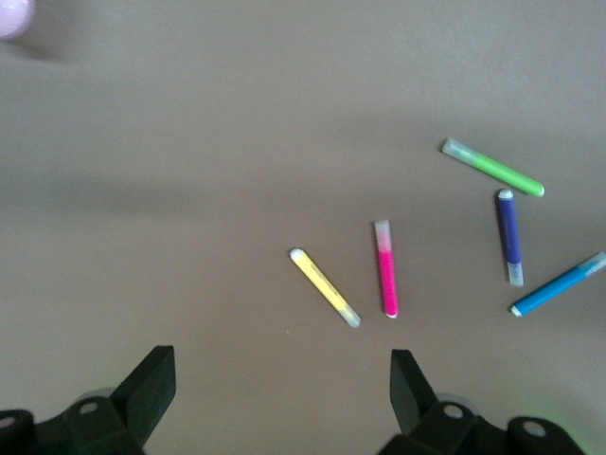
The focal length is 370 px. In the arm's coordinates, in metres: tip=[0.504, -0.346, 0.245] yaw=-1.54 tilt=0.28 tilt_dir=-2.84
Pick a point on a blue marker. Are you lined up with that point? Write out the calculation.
Blue marker: at (506, 194)
Where the gripper would land: (277, 206)
Gap right in the picture ≈ 0.258 m
Gap up in the picture ≈ 0.005 m
Picture right, in the arm's axes = (cos(yaw), sin(yaw)) = (cos(-1.54), sin(-1.54)) = (0.031, -1.000)
Picture up, in the arm's axes = (-sin(yaw), cos(yaw)) = (1.000, 0.031)
Move = gap right × picture right + gap up × picture up = 0.258 × (0.031, -1.000) + 0.005 × (1.000, 0.031) = (0.013, -0.258) m
Target = tip + move = (0.504, -0.346) + (0.013, -0.258) = (0.517, -0.604) m
Distance to move = √(0.013² + (-0.258)²) = 0.258 m
Lined up (within 0.02 m)? 0.258 ≥ 0.02, so no
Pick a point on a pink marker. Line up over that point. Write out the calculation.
Pink marker: at (382, 227)
Where the gripper would land: (277, 206)
Gap right in the picture ≈ 0.117 m
Gap up in the picture ≈ -0.028 m
Picture right, in the arm's axes = (cos(yaw), sin(yaw)) = (cos(-1.54), sin(-1.54)) = (0.031, -1.000)
Picture up, in the arm's axes = (-sin(yaw), cos(yaw)) = (1.000, 0.031)
Move = gap right × picture right + gap up × picture up = 0.117 × (0.031, -1.000) + (-0.028) × (1.000, 0.031) = (-0.024, -0.118) m
Target = tip + move = (0.504, -0.346) + (-0.024, -0.118) = (0.480, -0.464) m
Distance to move = √((-0.024)² + (-0.118)²) = 0.120 m
Lined up to begin with (within 0.02 m)? 0.120 ≥ 0.02, so no
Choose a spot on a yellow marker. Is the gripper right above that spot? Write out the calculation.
Yellow marker: at (299, 258)
Where the gripper would land: (277, 206)
Gap right in the picture ≈ 0.022 m
Gap up in the picture ≈ -0.060 m
Picture right, in the arm's axes = (cos(yaw), sin(yaw)) = (cos(-1.54), sin(-1.54)) = (0.031, -1.000)
Picture up, in the arm's axes = (-sin(yaw), cos(yaw)) = (1.000, 0.031)
Move = gap right × picture right + gap up × picture up = 0.022 × (0.031, -1.000) + (-0.060) × (1.000, 0.031) = (-0.059, -0.024) m
Target = tip + move = (0.504, -0.346) + (-0.059, -0.024) = (0.445, -0.370) m
Distance to move = √((-0.059)² + (-0.024)²) = 0.064 m
Lined up (within 0.02 m)? 0.064 ≥ 0.02, so no
